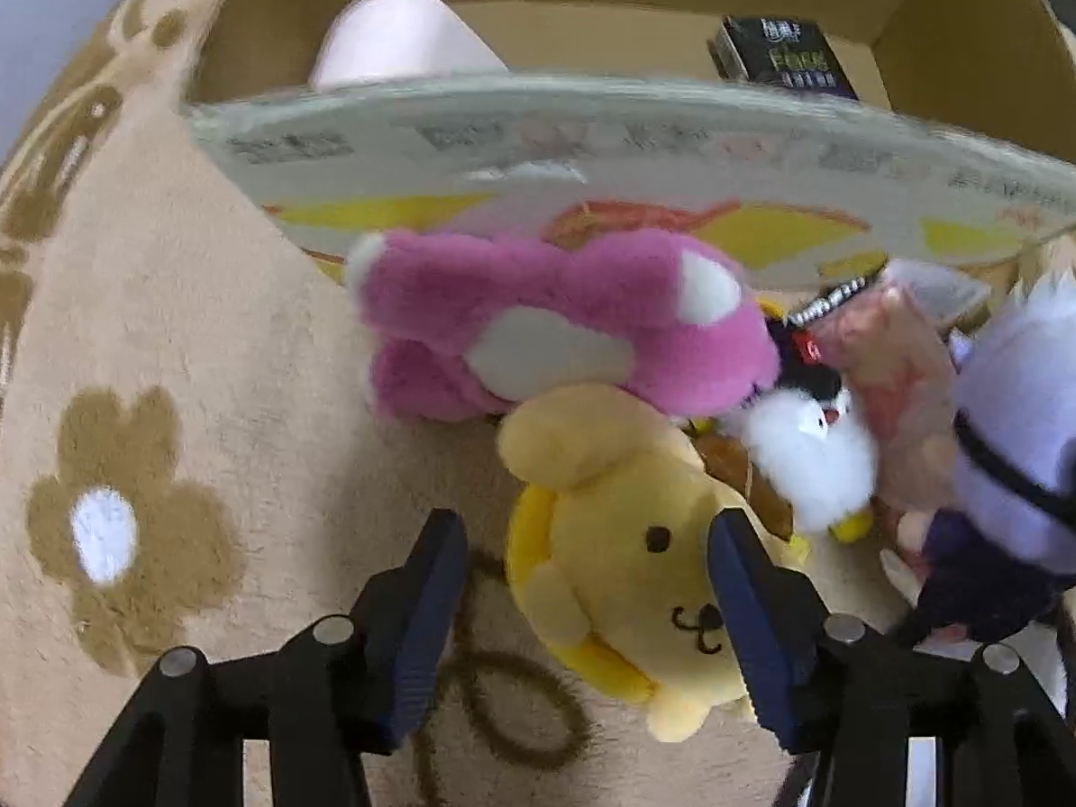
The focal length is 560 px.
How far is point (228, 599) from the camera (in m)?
0.151
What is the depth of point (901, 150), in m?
0.098
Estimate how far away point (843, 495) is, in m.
0.153
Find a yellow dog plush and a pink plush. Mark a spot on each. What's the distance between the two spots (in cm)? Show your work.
Yellow dog plush: at (613, 516), depth ≈ 12.3 cm
Pink plush: at (483, 325), depth ≈ 13.7 cm
Offset across the image ≈ 5.5 cm
Depth offset = 13.7 - 12.3 = 1.4 cm
Distance = √(offset across the image² + depth offset²) = √(5.5² + 1.4²) = 5.7 cm
